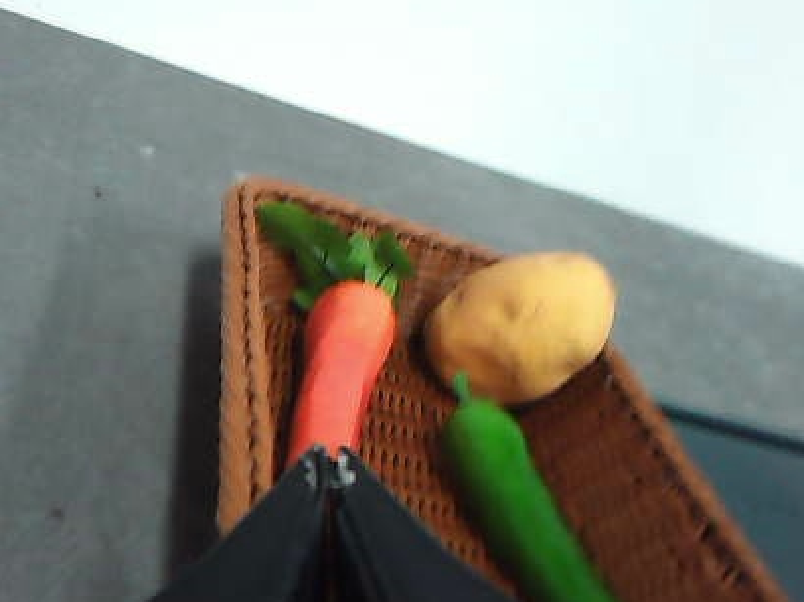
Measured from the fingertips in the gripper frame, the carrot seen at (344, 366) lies 1 centimeter right, 8 centimeters down and 22 centimeters forward.
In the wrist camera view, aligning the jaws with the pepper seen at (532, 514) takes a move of 7 centimeters right and 12 centimeters down.
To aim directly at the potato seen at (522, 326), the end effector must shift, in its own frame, down.
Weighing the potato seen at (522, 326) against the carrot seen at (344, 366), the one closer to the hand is the carrot.
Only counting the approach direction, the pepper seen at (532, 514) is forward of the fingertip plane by 18 centimeters.
